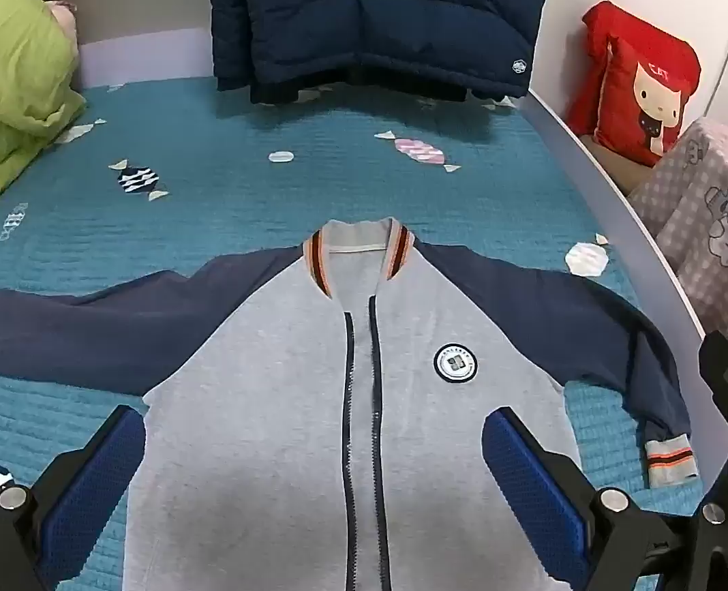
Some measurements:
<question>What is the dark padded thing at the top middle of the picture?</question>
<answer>It is a dark navy puffer jacket or similar padded garment.</answer>
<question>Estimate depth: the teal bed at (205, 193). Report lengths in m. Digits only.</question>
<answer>0.625</answer>
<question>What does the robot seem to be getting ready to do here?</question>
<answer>It seems to be getting ready to fold the clothing laid out flat in front of it.</answer>
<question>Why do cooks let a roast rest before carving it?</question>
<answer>Resting helps the meat hold on to its juices when it is cut.</answer>
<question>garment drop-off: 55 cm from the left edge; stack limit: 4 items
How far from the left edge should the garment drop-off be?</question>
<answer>The garment drop-off should be 55 cm from the left edge.</answer>
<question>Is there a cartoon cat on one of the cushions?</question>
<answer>Yes, there is.</answer>
